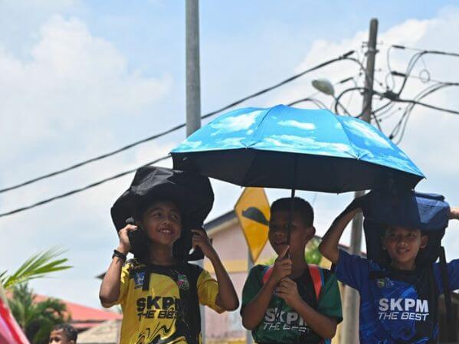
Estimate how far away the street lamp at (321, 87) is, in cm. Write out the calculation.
Endpoints: (311, 81), (334, 92)
Actual size ≈ 36.6 cm
Size in pixels = √((334 − 311)² + (92 − 81)²) = 25 px
Focal length ≈ 1080 px
Depth = focal length × actual size / size in pixels = 1080 × 36.6 / 25 = 1581.1 cm
